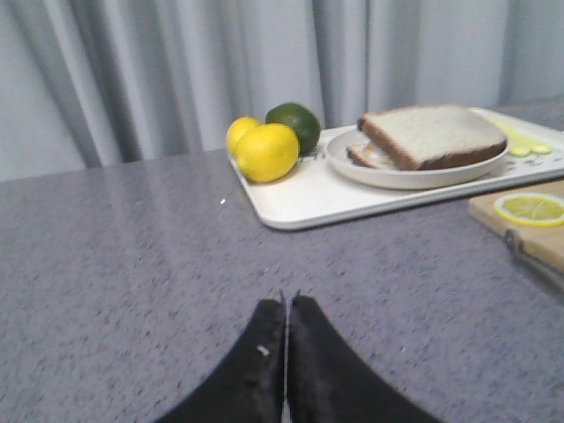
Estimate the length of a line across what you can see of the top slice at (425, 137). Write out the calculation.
Physical span ≈ 14.2 cm
Endpoints: (372, 141), (502, 133)
Span in pixels = √((502 − 372)² + (141 − 133)²) = 130 px
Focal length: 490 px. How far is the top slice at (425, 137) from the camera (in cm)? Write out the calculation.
Depth = focal length × physical span ÷ span in pixels = 490 × 14.2 ÷ 130 = 53.5 cm
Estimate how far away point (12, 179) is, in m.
0.672
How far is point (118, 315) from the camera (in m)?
0.353
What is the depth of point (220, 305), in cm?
34.9
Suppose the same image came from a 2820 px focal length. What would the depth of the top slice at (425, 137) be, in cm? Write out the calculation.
Depth = focal length × physical span ÷ span in pixels = 2820 × 14.2 ÷ 130 = 308.0 cm
